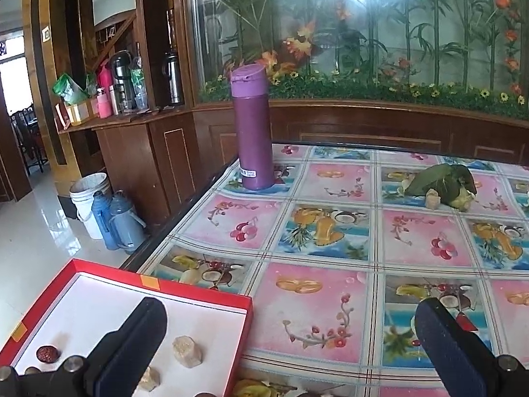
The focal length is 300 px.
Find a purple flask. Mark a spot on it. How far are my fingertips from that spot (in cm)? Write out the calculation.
Where the fingertips would meet: pixel (290, 290), depth ≈ 13.1 cm
Purple flask: pixel (249, 79), depth ≈ 44.3 cm
Ahead = object depth - fingertip depth = 44.3 - 13.1 = 31.2 cm
Right of the fingertips ≈ -6.6 cm
Down from the fingertips ≈ -25.0 cm
Straight-line distance = sqrt(ahead^2 + right^2 + down^2) = sqrt(31.2^2 + (-6.6)^2 + (-25.0)^2) = 40.5 cm
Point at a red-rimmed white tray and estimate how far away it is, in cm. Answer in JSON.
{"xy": [88, 299], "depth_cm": 29.7}
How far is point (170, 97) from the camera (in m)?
1.491
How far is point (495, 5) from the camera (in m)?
0.896
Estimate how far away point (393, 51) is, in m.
1.162
